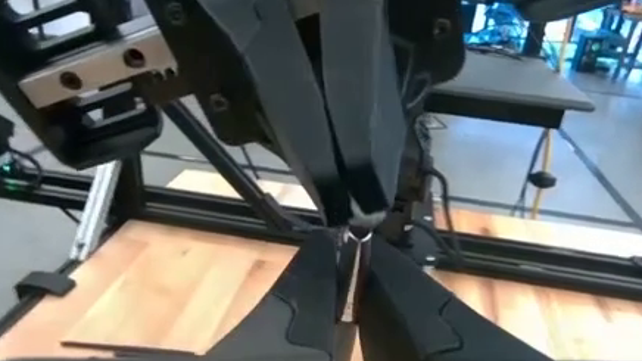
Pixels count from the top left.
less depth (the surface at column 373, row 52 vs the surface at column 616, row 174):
The surface at column 373, row 52
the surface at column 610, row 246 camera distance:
0.67 meters
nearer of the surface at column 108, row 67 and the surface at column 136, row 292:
The surface at column 108, row 67
